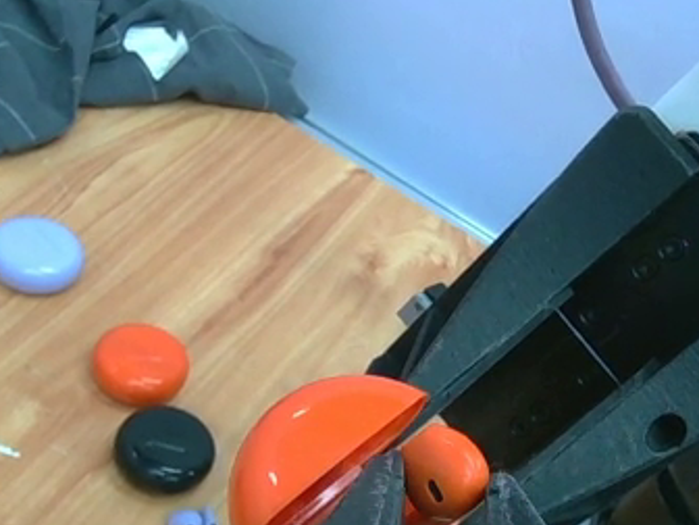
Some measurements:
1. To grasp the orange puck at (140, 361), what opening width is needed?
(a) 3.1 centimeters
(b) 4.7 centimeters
(b)
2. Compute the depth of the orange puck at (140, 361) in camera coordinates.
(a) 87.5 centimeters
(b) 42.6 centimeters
(b)
